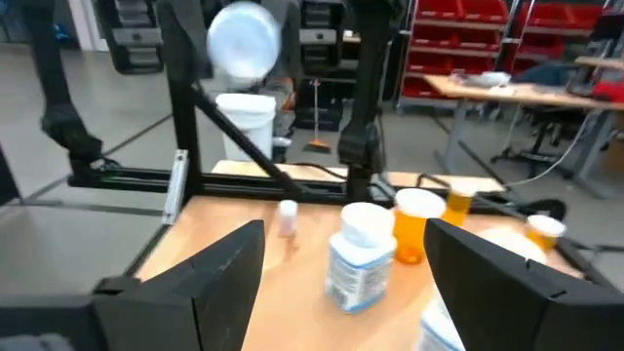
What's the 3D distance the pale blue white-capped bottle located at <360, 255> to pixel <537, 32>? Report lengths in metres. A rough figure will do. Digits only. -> 5.0
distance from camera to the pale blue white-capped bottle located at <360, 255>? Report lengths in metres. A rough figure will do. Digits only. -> 0.2
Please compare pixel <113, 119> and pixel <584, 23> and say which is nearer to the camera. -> pixel <113, 119>
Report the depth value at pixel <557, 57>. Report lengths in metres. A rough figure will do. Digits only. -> 4.0
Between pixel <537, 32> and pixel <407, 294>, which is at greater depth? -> pixel <537, 32>
